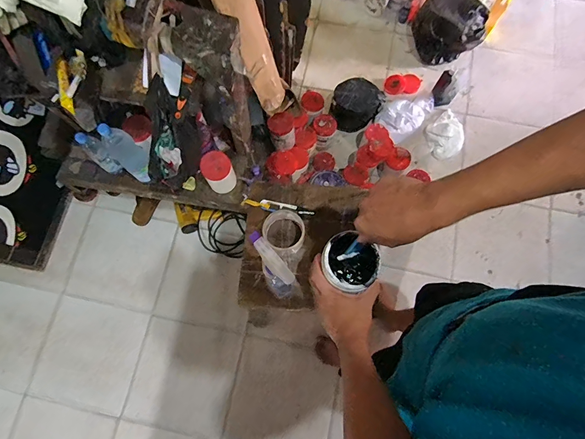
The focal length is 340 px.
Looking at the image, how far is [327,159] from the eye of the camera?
1609 millimetres

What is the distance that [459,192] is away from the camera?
365 millimetres

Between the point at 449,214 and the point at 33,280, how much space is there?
171.0 cm

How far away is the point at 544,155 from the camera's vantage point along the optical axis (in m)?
0.322

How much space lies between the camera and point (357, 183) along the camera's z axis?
1441 millimetres

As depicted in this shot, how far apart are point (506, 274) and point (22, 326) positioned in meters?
2.038

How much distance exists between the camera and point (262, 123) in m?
1.315

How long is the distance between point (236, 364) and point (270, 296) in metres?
0.859

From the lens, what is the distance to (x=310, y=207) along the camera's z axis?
742 mm

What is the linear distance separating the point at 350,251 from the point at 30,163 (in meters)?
1.467

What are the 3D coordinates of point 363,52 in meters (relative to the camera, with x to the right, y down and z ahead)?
(0.391, -0.922, 1.905)

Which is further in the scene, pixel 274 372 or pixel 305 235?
pixel 274 372

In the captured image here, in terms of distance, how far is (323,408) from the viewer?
1.268m

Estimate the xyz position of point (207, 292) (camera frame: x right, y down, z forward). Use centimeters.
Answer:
(-37.5, 32.0, 145.9)

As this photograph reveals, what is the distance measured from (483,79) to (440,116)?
0.350m

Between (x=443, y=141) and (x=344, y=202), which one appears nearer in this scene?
(x=344, y=202)

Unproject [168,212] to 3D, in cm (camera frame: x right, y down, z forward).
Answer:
(-57.3, -3.0, 154.3)

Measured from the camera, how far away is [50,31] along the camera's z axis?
0.798m

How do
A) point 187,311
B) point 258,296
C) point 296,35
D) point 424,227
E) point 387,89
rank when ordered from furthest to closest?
point 387,89, point 187,311, point 296,35, point 258,296, point 424,227

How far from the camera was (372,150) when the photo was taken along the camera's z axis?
1430 mm

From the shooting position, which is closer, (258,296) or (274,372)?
(258,296)

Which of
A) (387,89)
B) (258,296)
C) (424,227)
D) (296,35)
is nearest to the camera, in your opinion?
(424,227)

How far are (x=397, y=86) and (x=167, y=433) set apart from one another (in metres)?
1.864
